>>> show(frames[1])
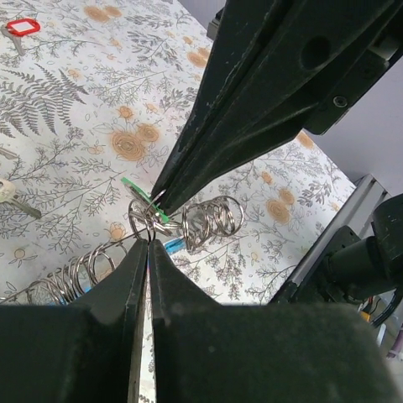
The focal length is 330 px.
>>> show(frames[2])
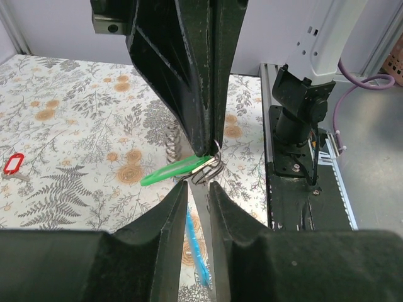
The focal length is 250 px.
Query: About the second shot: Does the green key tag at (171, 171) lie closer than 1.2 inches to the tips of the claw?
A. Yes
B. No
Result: A. Yes
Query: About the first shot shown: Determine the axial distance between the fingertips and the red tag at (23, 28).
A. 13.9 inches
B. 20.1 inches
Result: A. 13.9 inches
